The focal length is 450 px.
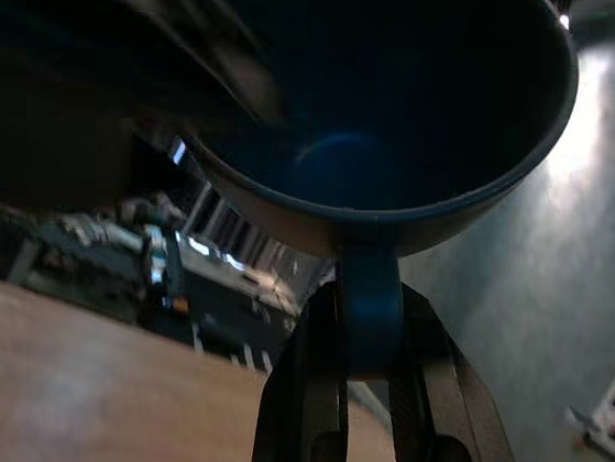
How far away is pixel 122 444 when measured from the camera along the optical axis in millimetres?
314

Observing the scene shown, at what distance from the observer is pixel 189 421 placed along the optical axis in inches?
14.94

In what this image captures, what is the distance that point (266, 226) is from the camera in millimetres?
92

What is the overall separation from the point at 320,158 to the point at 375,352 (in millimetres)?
93

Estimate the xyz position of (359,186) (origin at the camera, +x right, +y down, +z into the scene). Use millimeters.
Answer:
(17, -15, 148)

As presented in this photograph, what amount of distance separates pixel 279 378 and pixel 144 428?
1.039 ft

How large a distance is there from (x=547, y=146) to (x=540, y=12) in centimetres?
4.1

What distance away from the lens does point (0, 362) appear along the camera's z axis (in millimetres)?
332

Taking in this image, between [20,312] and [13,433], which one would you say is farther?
[20,312]

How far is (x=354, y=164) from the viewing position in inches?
6.14

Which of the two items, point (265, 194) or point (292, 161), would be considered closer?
point (265, 194)

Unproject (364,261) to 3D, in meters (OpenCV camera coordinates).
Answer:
(0.011, 0.006, 0.085)

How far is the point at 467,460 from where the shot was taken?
0.204ft

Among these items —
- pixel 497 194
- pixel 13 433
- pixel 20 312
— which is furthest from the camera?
pixel 20 312

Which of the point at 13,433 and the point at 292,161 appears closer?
the point at 292,161

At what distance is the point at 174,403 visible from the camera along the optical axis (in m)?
0.394

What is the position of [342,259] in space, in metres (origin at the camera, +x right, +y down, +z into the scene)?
(0.007, 0.005, 0.086)

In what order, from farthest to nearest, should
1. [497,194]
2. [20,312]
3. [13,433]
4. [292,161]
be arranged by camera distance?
1. [20,312]
2. [13,433]
3. [292,161]
4. [497,194]

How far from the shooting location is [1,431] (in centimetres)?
27.3

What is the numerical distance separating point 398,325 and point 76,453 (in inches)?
11.54

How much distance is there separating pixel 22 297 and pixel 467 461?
48.0 centimetres

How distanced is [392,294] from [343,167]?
0.082m

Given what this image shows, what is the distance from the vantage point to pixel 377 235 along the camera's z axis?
82 mm
